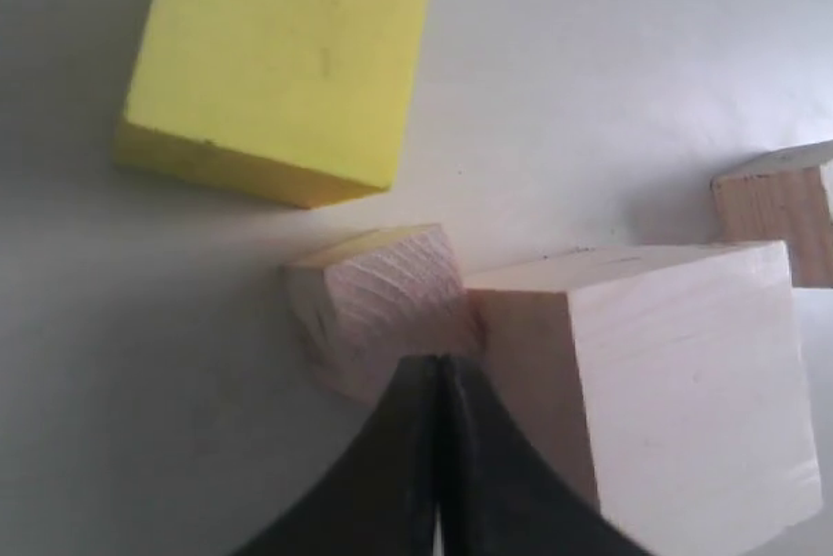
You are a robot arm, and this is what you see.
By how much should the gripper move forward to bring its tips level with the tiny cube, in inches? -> 2.2 inches
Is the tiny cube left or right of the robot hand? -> Left
